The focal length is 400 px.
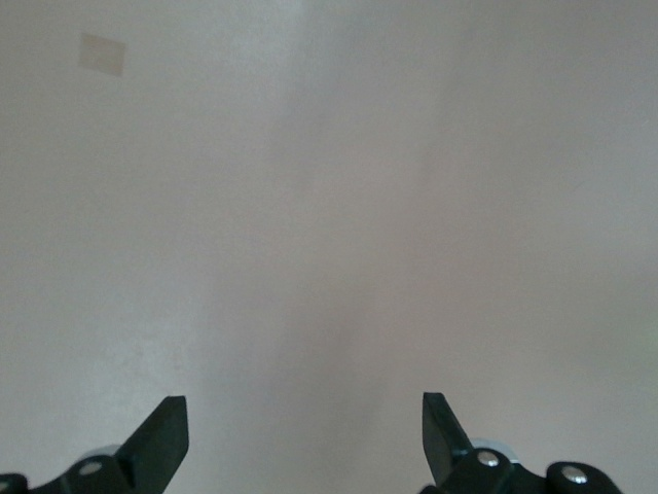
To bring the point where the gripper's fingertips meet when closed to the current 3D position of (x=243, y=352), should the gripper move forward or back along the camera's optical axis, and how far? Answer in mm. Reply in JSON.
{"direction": "forward", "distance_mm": 180}

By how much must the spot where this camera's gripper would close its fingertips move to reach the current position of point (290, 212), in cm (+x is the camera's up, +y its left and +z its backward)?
(9.4, 2.4, -16.4)

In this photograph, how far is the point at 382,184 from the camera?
13.26 inches

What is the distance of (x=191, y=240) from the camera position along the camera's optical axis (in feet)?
1.047

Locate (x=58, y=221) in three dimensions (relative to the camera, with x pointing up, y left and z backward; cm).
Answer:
(2.3, 20.8, -30.0)

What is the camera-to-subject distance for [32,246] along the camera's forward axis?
30.0 cm

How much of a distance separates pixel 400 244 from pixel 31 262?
294 mm

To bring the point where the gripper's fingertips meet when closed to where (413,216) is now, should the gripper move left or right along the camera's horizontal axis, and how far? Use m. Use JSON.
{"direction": "right", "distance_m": 0.081}

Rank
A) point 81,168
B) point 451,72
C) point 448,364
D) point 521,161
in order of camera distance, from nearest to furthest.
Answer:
point 81,168, point 451,72, point 521,161, point 448,364

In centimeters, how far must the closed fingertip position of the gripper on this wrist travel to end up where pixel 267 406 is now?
21.4

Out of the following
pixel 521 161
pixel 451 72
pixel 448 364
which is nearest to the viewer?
pixel 451 72

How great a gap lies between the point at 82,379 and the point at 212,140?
0.731 ft

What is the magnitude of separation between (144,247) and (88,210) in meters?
0.048

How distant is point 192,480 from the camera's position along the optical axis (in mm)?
359

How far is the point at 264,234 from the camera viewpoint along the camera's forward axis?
328 mm

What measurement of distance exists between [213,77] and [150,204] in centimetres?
10.8

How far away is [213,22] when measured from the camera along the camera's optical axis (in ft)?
0.958

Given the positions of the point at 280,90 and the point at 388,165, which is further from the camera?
the point at 388,165

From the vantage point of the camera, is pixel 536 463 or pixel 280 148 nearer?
pixel 280 148

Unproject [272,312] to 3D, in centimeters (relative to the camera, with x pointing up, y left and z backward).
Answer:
(-5.2, 5.1, -34.2)

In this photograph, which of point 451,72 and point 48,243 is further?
point 451,72

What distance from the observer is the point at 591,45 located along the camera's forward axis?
34.5 centimetres

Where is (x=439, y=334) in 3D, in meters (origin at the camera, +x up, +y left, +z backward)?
(-0.078, -0.101, -0.373)

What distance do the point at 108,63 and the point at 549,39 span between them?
0.354 metres

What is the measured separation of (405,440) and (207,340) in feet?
0.709

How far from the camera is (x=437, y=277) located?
0.362 metres

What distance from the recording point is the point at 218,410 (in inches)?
13.81
